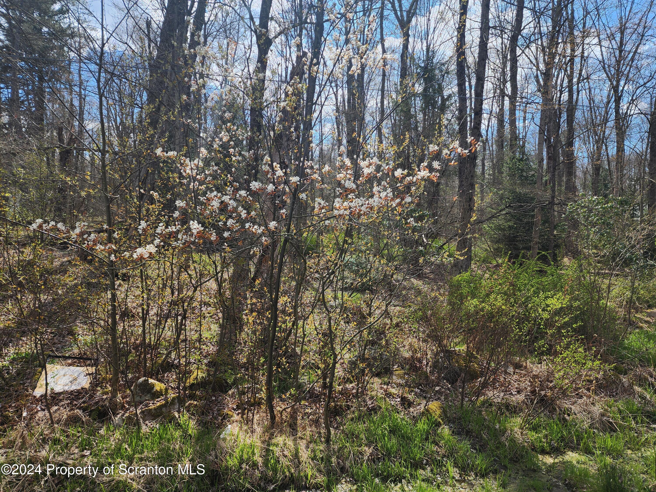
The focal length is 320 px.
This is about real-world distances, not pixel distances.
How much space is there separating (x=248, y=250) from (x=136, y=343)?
5.85ft

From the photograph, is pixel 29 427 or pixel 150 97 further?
pixel 150 97

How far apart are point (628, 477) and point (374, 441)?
2.03 metres

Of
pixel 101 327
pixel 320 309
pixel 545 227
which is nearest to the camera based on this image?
pixel 101 327

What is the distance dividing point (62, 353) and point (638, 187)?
14132 mm

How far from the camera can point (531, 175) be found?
981 centimetres

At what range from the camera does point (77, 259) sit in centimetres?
325

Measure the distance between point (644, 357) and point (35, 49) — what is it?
8347 mm

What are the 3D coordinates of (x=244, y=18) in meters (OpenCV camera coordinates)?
(-0.89, -2.43, 3.41)

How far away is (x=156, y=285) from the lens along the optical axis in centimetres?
365

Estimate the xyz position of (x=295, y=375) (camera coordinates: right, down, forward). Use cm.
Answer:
(-35, 140, 343)

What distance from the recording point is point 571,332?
3.93 meters

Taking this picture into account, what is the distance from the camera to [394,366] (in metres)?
4.32

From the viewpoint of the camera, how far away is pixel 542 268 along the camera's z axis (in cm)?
614

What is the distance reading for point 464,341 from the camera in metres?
4.39

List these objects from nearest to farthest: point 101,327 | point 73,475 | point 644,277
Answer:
1. point 73,475
2. point 101,327
3. point 644,277

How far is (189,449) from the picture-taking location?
277cm

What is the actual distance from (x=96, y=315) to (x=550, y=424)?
16.4 ft

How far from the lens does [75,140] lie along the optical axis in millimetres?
6211

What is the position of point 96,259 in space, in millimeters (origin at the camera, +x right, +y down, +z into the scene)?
(-2224, 133, 3068)

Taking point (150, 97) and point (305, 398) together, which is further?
point (150, 97)

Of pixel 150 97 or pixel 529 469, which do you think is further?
pixel 150 97

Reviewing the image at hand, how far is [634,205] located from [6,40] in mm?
12126
